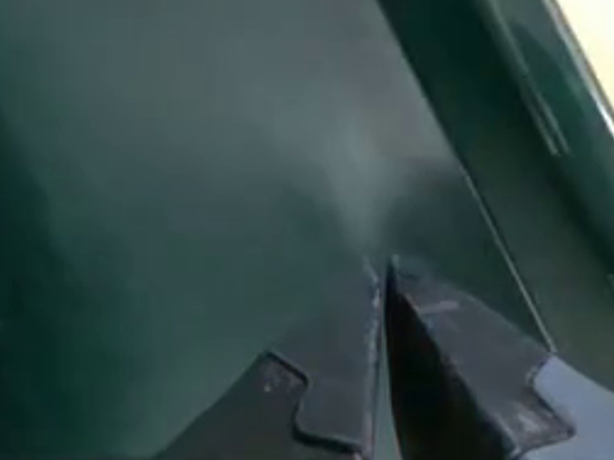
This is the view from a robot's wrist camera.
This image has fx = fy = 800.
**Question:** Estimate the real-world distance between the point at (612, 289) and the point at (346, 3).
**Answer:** 61mm

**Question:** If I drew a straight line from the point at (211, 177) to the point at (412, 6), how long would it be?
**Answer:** 45mm

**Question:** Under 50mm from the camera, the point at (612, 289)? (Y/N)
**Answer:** N

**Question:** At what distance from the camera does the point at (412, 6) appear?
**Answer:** 122mm

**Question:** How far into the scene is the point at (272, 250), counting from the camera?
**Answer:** 137mm

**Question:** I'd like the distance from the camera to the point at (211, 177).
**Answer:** 138mm

